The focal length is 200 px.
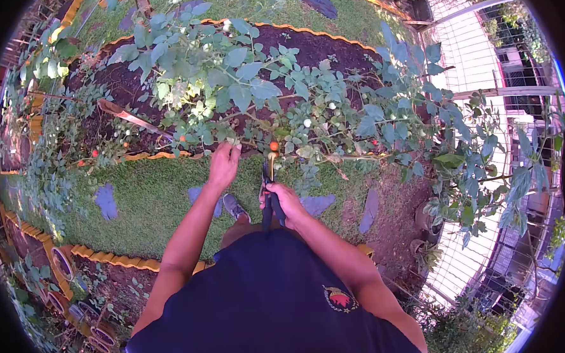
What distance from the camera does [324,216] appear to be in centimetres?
160.1

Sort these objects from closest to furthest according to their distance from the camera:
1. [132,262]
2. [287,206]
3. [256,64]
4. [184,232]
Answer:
[256,64] → [184,232] → [287,206] → [132,262]

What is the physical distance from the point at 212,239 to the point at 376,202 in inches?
58.89

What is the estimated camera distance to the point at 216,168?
18.08 inches

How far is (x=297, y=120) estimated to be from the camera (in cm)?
49.8

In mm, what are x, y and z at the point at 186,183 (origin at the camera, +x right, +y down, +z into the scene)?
(-690, 54, 1282)

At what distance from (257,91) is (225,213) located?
1235mm

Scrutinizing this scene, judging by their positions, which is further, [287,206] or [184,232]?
[287,206]

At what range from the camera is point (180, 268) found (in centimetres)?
33.9

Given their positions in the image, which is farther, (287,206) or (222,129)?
(222,129)

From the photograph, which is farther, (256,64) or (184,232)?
(184,232)

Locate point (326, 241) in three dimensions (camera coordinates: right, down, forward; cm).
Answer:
(9.9, 14.4, 41.2)

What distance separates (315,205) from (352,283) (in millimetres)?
1160

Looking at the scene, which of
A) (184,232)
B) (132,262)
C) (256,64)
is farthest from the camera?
(132,262)

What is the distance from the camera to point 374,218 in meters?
1.754

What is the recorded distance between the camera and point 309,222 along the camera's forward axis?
436 mm

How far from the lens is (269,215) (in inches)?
20.97

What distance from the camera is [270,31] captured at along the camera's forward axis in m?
1.146

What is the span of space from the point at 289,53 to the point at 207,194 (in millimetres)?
368

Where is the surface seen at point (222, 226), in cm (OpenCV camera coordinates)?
(-45.0, 37.8, 139.7)

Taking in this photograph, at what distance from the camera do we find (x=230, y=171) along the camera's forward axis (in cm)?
45.8

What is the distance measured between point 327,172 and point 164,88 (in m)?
1.410

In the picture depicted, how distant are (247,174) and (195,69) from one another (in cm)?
112.6
